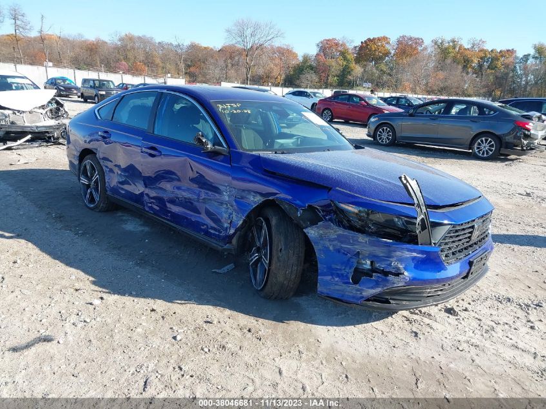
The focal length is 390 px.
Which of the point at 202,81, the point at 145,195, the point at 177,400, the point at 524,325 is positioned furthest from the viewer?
the point at 202,81

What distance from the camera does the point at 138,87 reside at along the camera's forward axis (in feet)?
16.0

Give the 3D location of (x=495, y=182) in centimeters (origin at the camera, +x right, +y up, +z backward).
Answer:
(484, 48, -843)

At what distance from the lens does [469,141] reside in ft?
37.5

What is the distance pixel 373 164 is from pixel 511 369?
182cm

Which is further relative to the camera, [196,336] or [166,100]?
[166,100]

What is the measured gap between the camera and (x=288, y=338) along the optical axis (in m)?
2.83

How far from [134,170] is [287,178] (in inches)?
83.8

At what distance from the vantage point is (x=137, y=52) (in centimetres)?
7442

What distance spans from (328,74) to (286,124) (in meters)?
76.1

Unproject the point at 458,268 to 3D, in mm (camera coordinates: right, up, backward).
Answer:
(1345, -465, -2819)

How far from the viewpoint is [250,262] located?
136 inches

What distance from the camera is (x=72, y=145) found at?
5603 mm

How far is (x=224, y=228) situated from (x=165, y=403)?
5.04 feet

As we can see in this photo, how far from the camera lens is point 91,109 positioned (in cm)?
550

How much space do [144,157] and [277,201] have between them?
1871 mm

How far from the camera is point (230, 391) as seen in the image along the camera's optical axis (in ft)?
7.55

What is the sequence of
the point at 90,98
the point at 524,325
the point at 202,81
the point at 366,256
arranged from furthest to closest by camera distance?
the point at 202,81, the point at 90,98, the point at 524,325, the point at 366,256

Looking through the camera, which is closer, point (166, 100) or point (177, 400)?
point (177, 400)

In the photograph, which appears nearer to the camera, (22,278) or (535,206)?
(22,278)

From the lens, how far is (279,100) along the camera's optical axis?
4.47 m

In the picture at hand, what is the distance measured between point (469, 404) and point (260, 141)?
2.56 meters

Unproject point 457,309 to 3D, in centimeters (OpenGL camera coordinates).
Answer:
(158, -90, -333)
